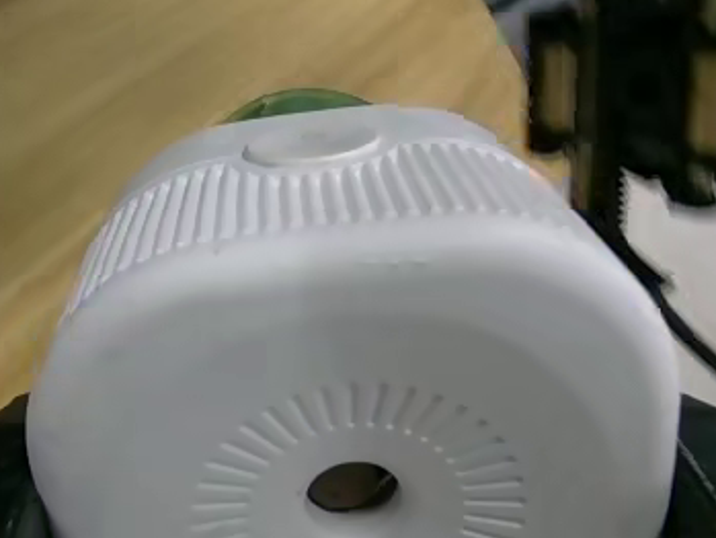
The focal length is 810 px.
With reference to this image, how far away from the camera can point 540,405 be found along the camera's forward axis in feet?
0.23

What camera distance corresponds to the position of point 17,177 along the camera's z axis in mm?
273

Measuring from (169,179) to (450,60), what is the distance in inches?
18.63

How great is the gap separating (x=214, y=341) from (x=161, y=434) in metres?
0.01

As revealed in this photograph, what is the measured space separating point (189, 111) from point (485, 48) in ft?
0.96

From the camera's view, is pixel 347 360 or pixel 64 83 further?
pixel 64 83

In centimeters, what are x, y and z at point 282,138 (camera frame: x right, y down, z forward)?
(-0.8, -1.3, 8.3)

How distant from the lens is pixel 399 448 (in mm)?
72

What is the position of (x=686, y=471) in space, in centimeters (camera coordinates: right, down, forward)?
(2.9, 1.8, 7.3)

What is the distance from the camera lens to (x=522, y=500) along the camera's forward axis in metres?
0.07

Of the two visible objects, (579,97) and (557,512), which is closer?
(557,512)

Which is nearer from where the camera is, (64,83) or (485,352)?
(485,352)

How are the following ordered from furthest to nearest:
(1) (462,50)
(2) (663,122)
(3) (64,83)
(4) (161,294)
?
(1) (462,50) > (3) (64,83) > (2) (663,122) > (4) (161,294)

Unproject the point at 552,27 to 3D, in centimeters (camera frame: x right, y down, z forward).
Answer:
(4.3, -5.4, 18.6)

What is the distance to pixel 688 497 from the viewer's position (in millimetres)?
73

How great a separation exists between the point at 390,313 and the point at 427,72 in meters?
0.46

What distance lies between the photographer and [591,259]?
6.6 cm

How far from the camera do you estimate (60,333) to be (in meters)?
0.07

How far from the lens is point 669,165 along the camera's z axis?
0.18 metres

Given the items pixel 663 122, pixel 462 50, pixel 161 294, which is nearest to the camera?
pixel 161 294

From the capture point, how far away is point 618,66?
0.18 m

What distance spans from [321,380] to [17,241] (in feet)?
0.76
